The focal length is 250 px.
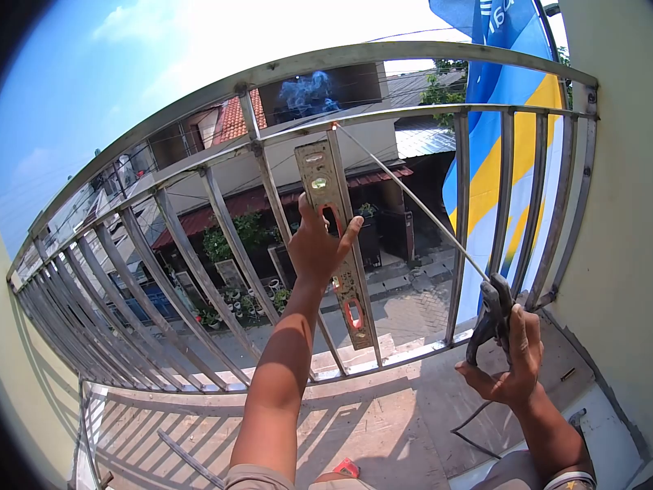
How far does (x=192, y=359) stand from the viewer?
67.8 cm

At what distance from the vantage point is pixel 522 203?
0.791 metres

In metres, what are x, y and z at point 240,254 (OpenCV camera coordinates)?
(-0.171, 0.018, 0.480)

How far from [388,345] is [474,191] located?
32.99 inches

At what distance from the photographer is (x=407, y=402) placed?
70.9 centimetres

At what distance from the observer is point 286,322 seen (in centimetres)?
37.7

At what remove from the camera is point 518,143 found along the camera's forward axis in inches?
27.12

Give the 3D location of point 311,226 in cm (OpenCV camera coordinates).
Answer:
(-2.6, -3.1, 42.9)

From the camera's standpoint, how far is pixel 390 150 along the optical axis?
5922 mm

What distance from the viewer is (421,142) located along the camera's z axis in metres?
6.208

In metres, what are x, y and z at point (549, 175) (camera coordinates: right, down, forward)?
(0.877, -0.287, 0.678)

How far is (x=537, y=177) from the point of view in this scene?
0.438 metres

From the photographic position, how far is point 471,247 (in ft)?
3.799
